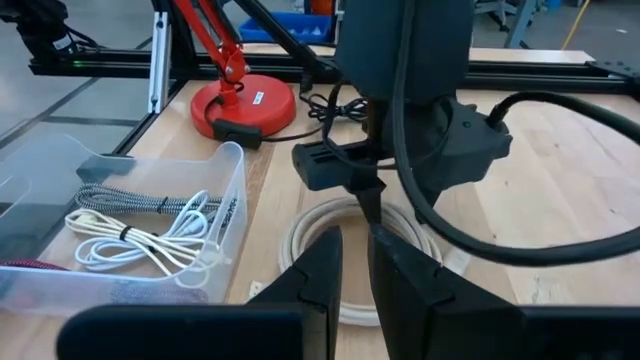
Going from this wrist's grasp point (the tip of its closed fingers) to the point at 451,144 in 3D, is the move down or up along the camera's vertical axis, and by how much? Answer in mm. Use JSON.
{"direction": "up", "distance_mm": 44}

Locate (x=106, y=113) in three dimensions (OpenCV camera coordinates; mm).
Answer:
(-1459, -469, 2172)

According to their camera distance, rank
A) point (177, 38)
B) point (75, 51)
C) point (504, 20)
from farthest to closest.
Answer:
point (504, 20) → point (75, 51) → point (177, 38)

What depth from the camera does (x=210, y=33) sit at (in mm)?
382

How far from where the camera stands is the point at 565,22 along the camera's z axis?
332.5 cm

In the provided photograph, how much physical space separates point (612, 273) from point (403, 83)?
27.2 cm

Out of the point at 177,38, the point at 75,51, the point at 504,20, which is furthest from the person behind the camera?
the point at 504,20

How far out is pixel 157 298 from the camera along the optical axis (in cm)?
20.3

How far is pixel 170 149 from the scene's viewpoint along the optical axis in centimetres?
40.9

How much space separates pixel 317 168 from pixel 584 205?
296 mm

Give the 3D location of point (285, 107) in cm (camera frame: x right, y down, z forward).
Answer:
(-4.9, -10.2, 44.1)

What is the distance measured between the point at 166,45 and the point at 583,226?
57.7 cm

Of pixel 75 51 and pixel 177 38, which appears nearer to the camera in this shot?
pixel 177 38

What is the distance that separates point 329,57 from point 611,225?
0.466m

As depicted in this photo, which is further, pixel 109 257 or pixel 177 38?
pixel 177 38

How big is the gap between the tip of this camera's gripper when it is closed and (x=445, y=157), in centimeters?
13.1

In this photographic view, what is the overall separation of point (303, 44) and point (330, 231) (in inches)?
18.60

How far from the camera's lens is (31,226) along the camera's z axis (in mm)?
285

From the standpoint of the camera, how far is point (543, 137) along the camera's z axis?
0.425 meters

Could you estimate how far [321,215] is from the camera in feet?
1.028

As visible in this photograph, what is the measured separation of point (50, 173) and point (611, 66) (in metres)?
0.797

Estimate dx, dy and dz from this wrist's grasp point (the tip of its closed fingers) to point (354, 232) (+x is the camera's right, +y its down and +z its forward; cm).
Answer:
(2.2, 3.0, 20.2)

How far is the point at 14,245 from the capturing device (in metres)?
0.272

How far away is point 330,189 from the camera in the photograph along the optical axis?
35.5 cm

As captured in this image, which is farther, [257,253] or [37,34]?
[37,34]

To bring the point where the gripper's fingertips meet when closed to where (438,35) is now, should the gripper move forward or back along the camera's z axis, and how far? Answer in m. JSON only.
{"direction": "forward", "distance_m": 0.046}

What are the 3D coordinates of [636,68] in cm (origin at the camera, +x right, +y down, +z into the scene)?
(51.2, -18.5, 52.0)
